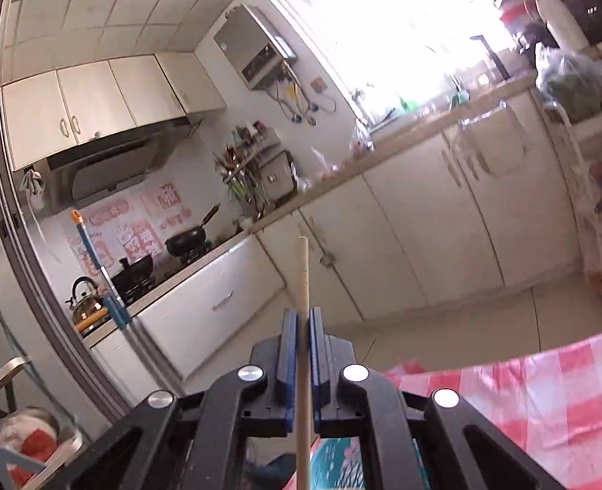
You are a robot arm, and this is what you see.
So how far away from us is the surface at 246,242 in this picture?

151.8 cm

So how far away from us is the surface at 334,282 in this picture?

144.4 cm

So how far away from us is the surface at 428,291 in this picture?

118.5 cm

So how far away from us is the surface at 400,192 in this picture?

106.3 cm

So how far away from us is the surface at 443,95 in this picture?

125.3 cm

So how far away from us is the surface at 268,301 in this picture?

151.4 cm

